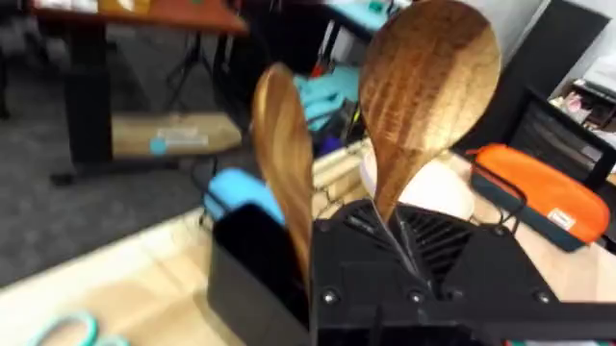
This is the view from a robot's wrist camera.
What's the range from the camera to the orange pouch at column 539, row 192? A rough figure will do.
62 cm.
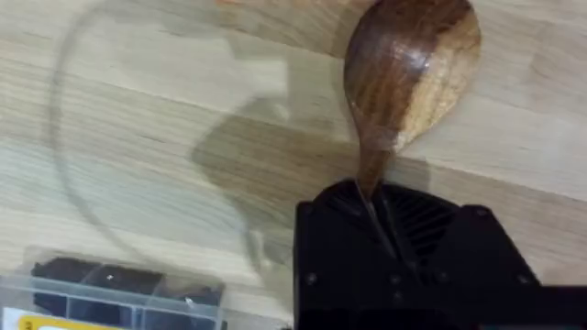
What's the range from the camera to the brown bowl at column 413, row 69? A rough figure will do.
17 cm.
